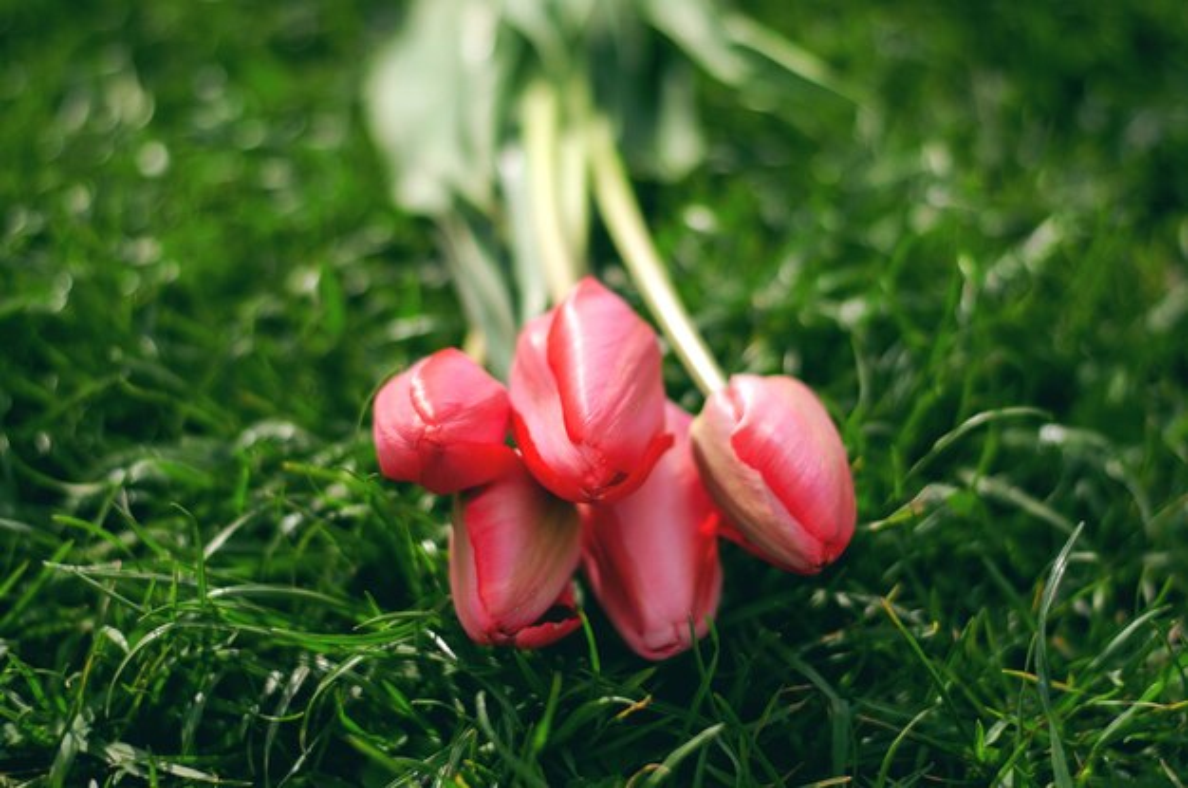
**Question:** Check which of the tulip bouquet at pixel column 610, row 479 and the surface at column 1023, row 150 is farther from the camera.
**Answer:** surface at column 1023, row 150

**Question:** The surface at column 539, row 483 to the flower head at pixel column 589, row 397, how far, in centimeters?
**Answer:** 2.8

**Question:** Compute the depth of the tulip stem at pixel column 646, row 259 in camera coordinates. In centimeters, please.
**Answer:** 58.2

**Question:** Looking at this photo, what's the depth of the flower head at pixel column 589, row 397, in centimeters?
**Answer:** 45.4

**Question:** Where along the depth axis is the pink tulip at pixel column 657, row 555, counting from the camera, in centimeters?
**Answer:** 47.1

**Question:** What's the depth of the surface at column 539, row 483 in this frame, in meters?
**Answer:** 0.469

